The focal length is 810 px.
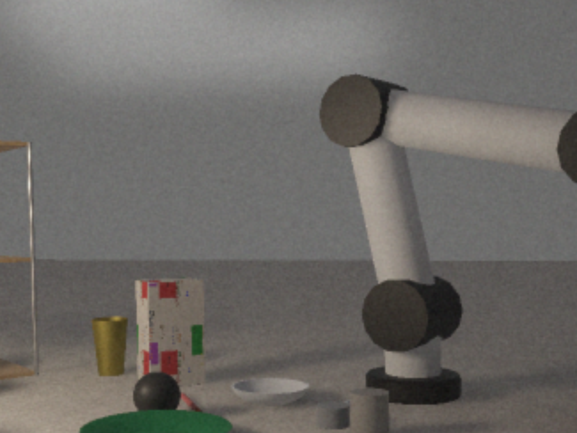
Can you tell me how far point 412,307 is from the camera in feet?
3.943

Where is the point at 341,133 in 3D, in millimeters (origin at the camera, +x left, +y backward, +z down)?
(-81, -1272, -126)

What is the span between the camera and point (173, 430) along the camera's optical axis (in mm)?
1026

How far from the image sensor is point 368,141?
49.56 inches

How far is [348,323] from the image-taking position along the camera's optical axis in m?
2.150

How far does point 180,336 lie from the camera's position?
1331mm

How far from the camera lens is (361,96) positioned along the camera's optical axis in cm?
125.2

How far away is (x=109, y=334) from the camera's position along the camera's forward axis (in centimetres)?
141.2

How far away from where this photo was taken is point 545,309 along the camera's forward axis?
2.453m

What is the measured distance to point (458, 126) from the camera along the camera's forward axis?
1184mm
